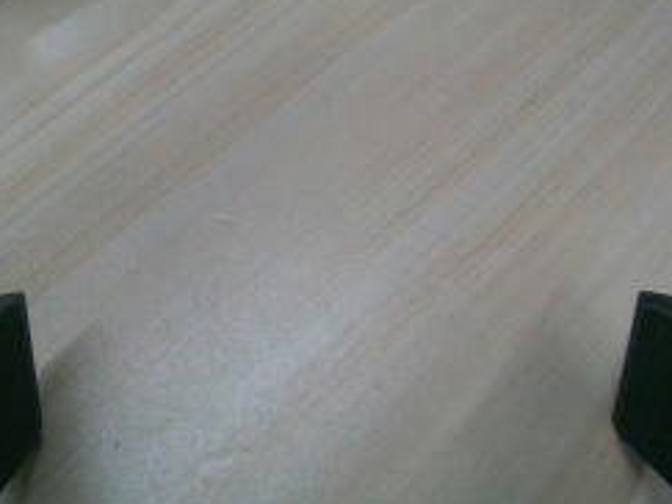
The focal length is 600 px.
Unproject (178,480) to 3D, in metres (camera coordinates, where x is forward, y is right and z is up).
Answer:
(0.123, -0.034, -0.049)

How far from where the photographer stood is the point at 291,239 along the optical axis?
156mm

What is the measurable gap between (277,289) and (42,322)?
0.059 metres

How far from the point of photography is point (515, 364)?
0.463ft

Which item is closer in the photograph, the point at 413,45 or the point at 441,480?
the point at 441,480

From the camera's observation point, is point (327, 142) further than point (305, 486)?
Yes

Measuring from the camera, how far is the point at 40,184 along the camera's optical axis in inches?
6.38

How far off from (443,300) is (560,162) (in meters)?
0.055

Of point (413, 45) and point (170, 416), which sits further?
point (413, 45)

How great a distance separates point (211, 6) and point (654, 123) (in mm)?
141

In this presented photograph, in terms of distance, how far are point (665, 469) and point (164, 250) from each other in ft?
0.377

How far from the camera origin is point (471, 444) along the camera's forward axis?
131 mm

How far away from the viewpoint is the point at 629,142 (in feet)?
0.579

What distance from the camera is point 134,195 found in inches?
6.34

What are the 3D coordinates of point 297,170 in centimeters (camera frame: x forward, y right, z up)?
(16.7, -1.1, 2.3)

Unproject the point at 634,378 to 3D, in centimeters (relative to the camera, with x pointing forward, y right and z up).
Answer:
(9.8, 4.6, -2.0)

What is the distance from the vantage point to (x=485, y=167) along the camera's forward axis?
6.70 inches

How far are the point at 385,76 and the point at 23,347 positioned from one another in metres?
0.135

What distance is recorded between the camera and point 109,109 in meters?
0.177

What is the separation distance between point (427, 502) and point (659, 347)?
0.186 feet

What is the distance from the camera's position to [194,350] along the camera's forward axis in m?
0.139
